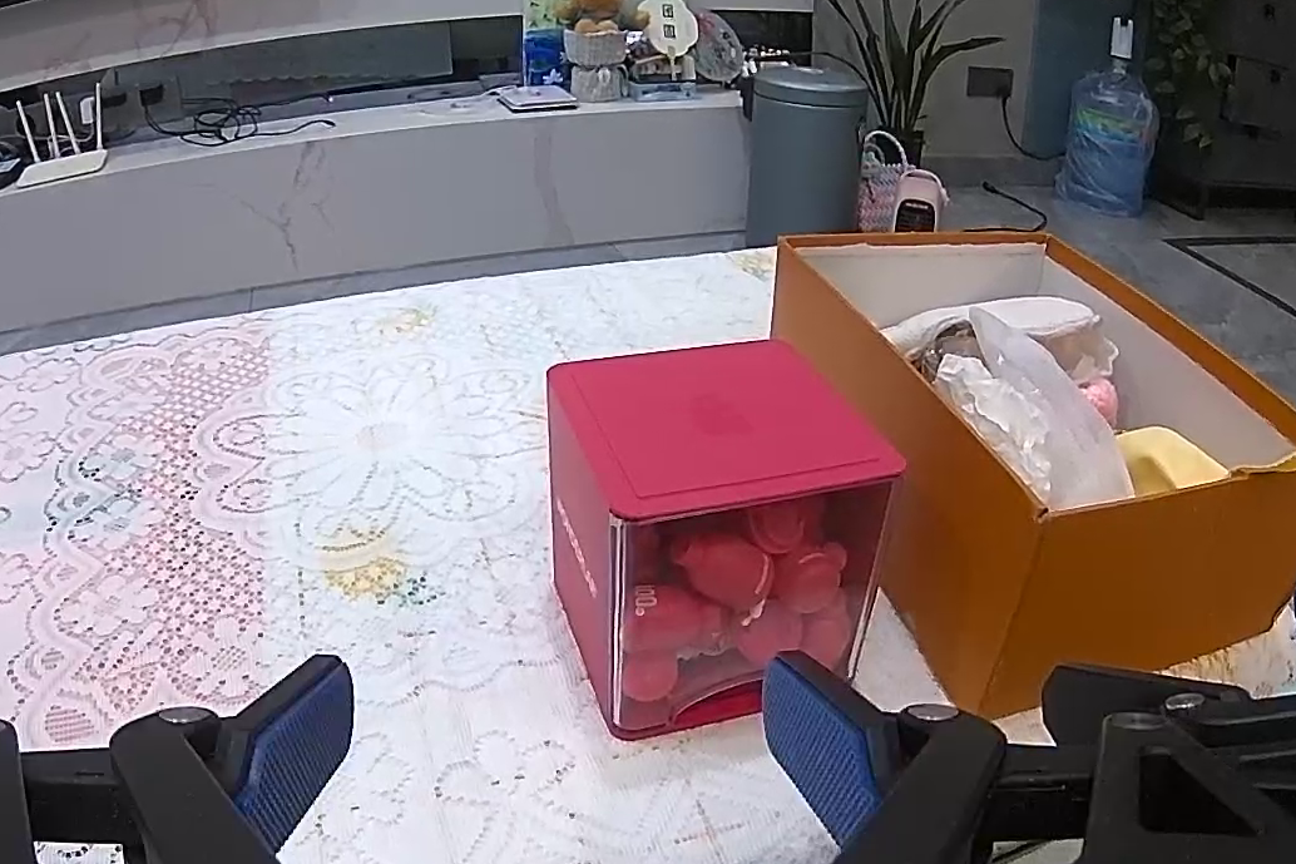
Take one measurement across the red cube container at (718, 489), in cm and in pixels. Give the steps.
Real size ≈ 15.8 cm
Edges: (710, 348), (749, 712)
Apparent size = √((749 − 710)² + (712 − 348)²) = 366 px
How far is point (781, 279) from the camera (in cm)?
55.1
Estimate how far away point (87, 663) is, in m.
0.401
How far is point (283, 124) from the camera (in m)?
1.799
